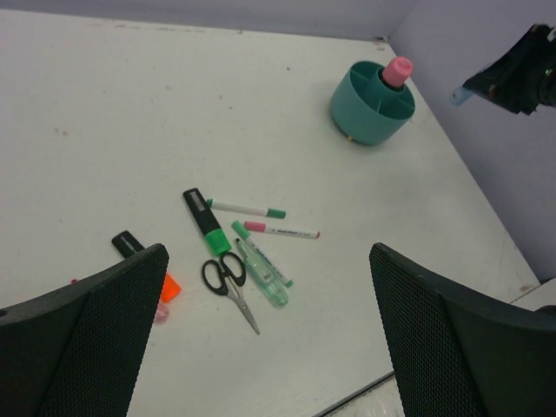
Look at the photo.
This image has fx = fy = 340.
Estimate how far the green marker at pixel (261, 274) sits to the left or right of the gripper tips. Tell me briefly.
0.020 metres to the left.
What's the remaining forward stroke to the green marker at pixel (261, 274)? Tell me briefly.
Roughly 0.166 metres ahead of the tips.
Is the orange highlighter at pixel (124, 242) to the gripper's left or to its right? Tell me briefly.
The answer is left.
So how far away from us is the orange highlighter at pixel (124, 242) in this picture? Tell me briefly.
About 0.416 metres from the camera.
